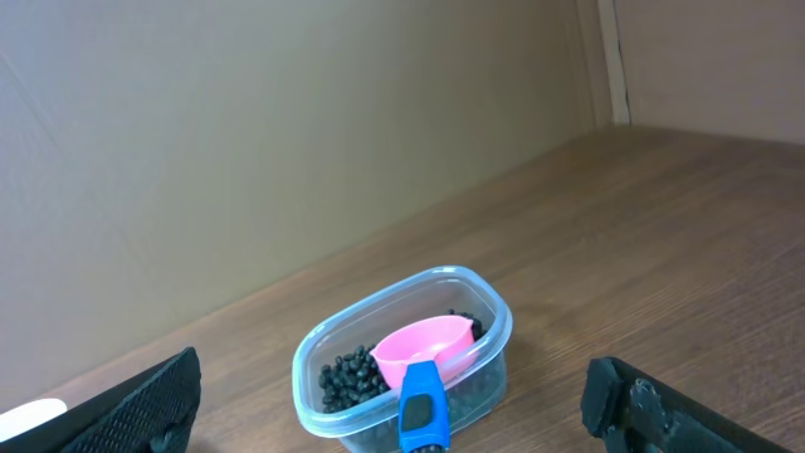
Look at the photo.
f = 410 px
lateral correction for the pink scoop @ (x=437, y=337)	right
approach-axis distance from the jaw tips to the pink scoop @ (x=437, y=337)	15.8 centimeters
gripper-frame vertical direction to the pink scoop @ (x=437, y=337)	down
